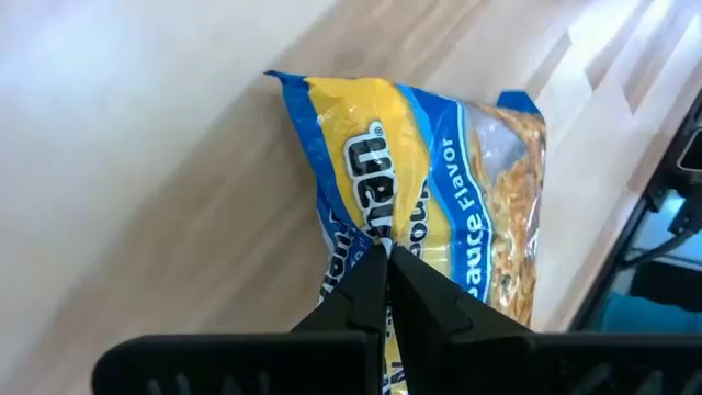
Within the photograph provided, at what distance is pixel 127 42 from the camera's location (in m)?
0.10

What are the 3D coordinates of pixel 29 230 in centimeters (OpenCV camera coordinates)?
(-8.5, 0.8, 9.1)

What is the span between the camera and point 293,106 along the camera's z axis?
0.339 ft

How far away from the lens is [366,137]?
101mm

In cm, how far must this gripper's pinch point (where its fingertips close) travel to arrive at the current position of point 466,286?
2.8

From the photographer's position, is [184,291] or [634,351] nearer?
[634,351]

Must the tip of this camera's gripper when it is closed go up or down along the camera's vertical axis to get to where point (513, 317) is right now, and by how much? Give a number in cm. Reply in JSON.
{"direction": "down", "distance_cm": 2.5}

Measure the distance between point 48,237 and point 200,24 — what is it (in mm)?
73

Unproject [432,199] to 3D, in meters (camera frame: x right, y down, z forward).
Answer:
(0.024, -0.001, 0.109)

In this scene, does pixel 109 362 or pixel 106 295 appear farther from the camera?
pixel 106 295

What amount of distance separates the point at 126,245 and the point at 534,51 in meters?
0.20

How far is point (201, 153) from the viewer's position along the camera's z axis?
110mm

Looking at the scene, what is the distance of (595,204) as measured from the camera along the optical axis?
0.23 m

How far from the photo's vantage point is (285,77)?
0.342ft

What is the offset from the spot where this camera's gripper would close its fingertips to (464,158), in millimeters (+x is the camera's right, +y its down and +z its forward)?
(25, -33, 5)

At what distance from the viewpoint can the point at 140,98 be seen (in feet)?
0.33

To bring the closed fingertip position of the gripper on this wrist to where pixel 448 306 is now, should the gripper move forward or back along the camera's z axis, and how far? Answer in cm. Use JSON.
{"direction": "back", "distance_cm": 4.2}

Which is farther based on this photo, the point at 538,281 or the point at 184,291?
the point at 538,281

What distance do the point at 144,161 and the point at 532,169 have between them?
133 mm

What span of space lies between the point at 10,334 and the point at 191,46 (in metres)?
0.09

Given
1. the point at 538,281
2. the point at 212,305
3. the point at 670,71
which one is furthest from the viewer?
the point at 670,71

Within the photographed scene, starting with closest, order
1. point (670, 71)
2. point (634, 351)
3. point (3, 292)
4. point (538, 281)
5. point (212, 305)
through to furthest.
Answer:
point (634, 351)
point (3, 292)
point (212, 305)
point (538, 281)
point (670, 71)

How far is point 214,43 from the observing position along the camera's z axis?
0.354ft

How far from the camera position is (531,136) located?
5.29 inches

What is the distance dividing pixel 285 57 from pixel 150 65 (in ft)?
0.13

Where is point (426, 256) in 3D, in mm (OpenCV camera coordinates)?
(22, 16, 108)

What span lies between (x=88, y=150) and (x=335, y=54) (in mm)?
83
